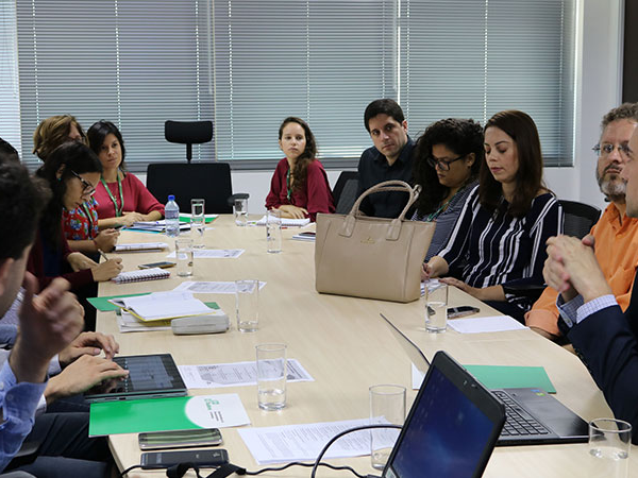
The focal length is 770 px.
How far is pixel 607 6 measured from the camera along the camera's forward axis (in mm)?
6625

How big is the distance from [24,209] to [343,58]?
5817mm

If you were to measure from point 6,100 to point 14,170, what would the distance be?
5.73 m

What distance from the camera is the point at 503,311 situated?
306 cm

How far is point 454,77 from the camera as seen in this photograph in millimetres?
6771

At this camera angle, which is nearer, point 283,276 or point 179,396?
point 179,396

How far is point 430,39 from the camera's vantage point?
669 centimetres

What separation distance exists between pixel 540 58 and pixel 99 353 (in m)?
5.77

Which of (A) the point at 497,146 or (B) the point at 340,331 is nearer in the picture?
(B) the point at 340,331

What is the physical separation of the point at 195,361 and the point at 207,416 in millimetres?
406

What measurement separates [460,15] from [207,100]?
2301mm

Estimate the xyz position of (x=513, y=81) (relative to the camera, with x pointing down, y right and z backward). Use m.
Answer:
(-1.40, 1.72, -6.86)

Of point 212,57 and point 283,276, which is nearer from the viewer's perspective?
point 283,276

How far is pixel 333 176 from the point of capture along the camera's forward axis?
6.64 meters

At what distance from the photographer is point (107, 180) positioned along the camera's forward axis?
5005 millimetres

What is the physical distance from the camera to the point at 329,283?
2.72 meters

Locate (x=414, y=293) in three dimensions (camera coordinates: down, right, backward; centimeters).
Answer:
(19, 32, -262)

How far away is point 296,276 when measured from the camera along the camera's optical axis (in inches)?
122

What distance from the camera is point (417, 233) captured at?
101 inches

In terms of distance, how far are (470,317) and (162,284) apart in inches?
47.2

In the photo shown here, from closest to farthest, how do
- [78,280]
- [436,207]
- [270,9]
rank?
1. [78,280]
2. [436,207]
3. [270,9]

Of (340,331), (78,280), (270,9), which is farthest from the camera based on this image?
(270,9)

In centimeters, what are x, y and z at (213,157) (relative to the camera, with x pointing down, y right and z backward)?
(-69, -90, -658)
